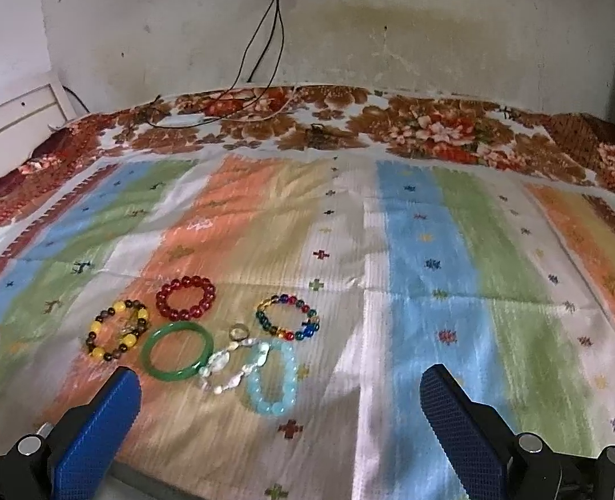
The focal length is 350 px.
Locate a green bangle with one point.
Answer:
(180, 351)

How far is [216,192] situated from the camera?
1.975ft

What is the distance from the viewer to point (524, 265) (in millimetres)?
424

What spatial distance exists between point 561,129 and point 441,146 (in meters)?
0.450

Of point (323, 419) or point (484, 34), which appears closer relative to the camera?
point (323, 419)

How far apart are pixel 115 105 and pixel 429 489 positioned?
140.3 cm

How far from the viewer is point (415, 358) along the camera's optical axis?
1.016 feet

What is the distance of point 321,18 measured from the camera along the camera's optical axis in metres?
0.882

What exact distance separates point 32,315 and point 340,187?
52.0 cm

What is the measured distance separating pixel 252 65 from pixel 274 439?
3.459 ft

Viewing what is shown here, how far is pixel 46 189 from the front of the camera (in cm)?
68.4

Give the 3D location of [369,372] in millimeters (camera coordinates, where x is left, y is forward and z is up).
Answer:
(-56, 298, -108)

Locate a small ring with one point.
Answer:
(237, 331)

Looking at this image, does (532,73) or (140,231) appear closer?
(140,231)

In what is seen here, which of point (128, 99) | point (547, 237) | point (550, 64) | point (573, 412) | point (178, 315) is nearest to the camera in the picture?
point (573, 412)

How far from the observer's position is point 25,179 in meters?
0.736

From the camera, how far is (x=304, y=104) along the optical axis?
0.953 metres

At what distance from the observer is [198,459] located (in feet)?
0.740

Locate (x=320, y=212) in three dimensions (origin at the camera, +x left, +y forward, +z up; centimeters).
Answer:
(-2.0, 53.2, 5.7)
